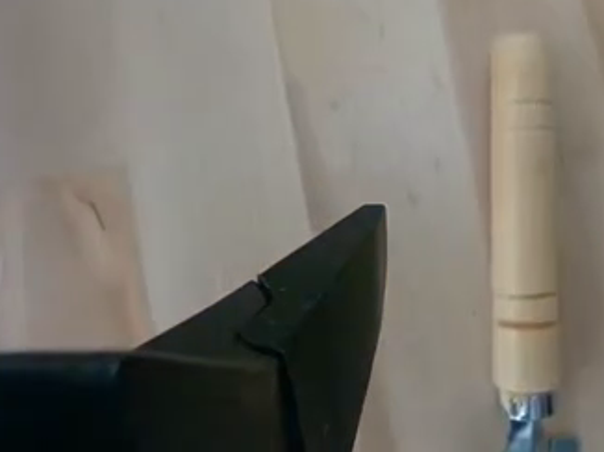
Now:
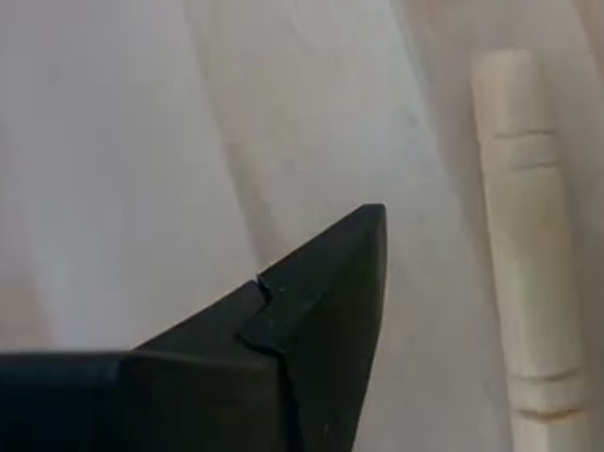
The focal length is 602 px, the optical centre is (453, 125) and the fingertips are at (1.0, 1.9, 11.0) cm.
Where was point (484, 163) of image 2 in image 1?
[493, 122]
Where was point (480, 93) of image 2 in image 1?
[497, 66]
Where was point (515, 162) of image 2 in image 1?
[519, 123]
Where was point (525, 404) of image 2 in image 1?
[503, 316]
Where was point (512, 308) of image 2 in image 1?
[503, 238]
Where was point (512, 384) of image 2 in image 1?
[496, 301]
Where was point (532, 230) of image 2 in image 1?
[527, 176]
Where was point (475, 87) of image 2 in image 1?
[493, 61]
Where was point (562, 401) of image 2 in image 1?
[535, 315]
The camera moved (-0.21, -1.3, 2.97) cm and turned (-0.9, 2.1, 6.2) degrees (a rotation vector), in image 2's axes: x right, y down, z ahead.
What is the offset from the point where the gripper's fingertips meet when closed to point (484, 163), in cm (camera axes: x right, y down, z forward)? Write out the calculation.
In image 1: (493, 122)
Lens distortion: small
With the camera's turn undone = (493, 122) rotated by (0.9, -2.1, -6.2) degrees = (470, 109)
Parallax in y = 109 - 163 = -54 px
Pixels from centre = 109 - 125 = -16 px
Depth = (focal length × move down - pixels from centre × move ahead) / parallax = (602 × (-1.3) - (-16) × 2.97) / (-54) = (-782.6 - (-47.52)) / (-54) = -735.08 / (-54) = 13.6 cm
Right of the camera = (x - centre x) × depth / focal length = (484 - 453) × 13.6 / 602 = 0.7 cm
Down from the camera = (y - centre y) × depth / focal length = (163 - 125) × 13.6 / 602 = 0.9 cm
From the fingertips = (right, down, depth) - fingertips = (0.7, 0.9, 13.6) - (1.0, 1.9, 11.0) = (-0.3, -1.0, 2.6) cm
Would closing now pinch that exact spot? no
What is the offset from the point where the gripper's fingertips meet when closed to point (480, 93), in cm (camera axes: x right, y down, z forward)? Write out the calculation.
In image 1: (497, 66)
Lens distortion: small
With the camera's turn undone = (497, 66) rotated by (0.9, -2.1, -6.2) degrees = (468, 53)
Parallax in y = 53 - 93 = -40 px
Pixels from centre = 53 - 125 = -72 px
Depth = (focal length × move down - pixels from centre × move ahead) / parallax = (602 × (-1.3) - (-72) × 2.97) / (-40) = (-782.6 - (-213.84)) / (-40) = -568.76 / (-40) = 14.2 cm
Right of the camera = (x - centre x) × depth / focal length = (480 - 453) × 14.2 / 602 = 0.6 cm
Down from the camera = (y - centre y) × depth / focal length = (93 - 125) × 14.2 / 602 = -0.8 cm
From the fingertips = (right, down, depth) - fingertips = (0.6, -0.8, 14.2) - (1.0, 1.9, 11.0) = (-0.4, -2.7, 3.2) cm
Would closing now pinch that exact spot? no
